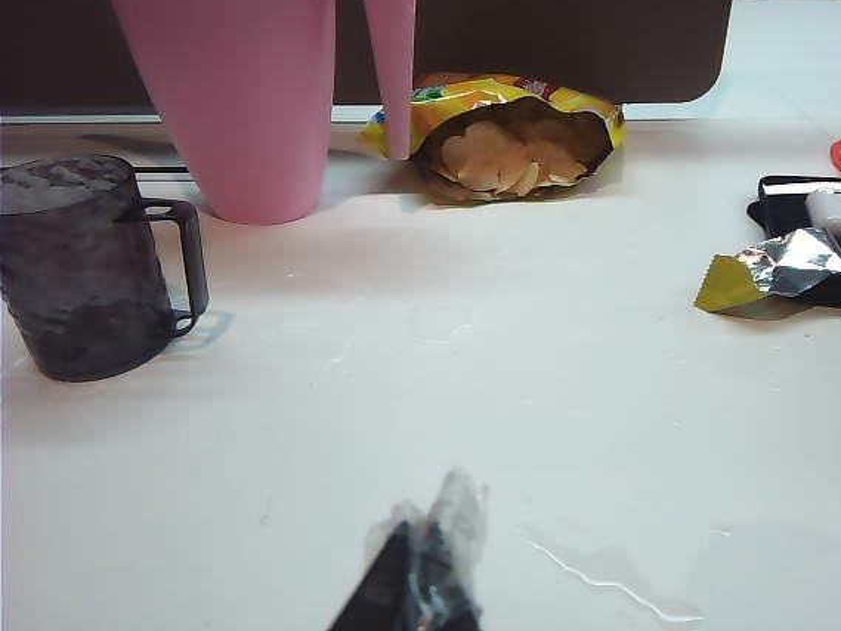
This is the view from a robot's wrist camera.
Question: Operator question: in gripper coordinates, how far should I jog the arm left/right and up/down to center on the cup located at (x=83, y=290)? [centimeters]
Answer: Left: 19.0 centimeters, then down: 9.7 centimeters

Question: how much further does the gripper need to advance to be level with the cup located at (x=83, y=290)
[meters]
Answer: About 0.211 meters

